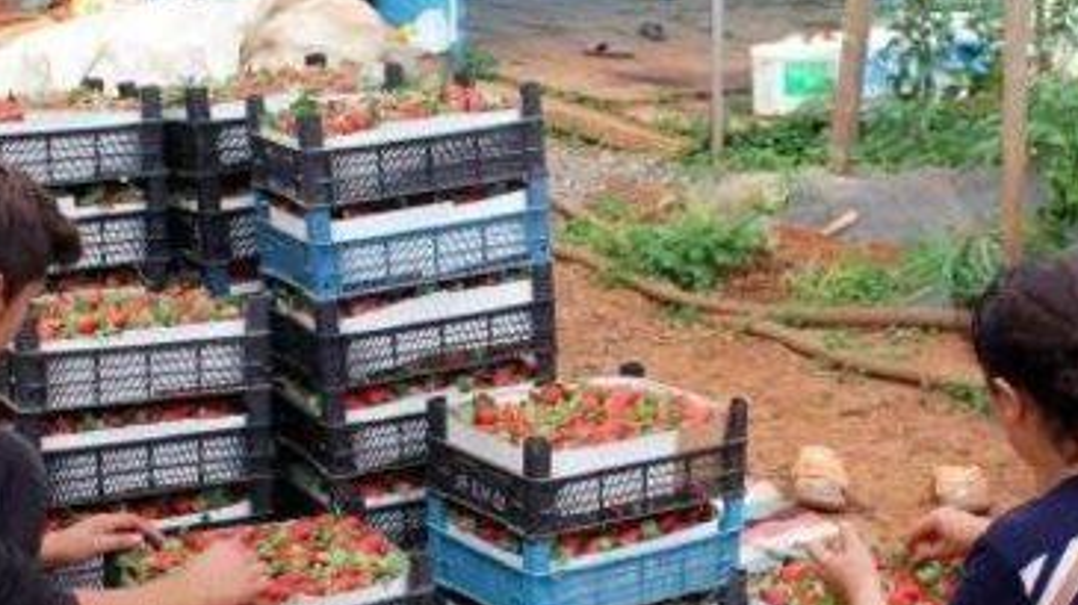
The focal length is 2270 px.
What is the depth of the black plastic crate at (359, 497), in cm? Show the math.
Edges: (278, 480), (426, 512)
True span ≈ 36.9 cm
Span in pixels = √((426 - 278)² + (512 - 480)²) = 151 px
Depth = focal length × true span / span in pixels = 2270 × 36.9 / 151 = 554.7 cm
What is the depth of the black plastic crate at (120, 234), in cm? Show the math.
Edges: (59, 206), (168, 206)
True span ≈ 28.6 cm
Span in pixels = 168 - 59 = 109 px
Depth = focal length × true span / span in pixels = 2270 × 28.6 / 109 = 595.6 cm
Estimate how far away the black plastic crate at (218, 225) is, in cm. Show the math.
Edges: (214, 182), (214, 269)
True span ≈ 23.0 cm
Span in pixels = 269 - 182 = 87 px
Depth = focal length × true span / span in pixels = 2270 × 23.0 / 87 = 600.1 cm
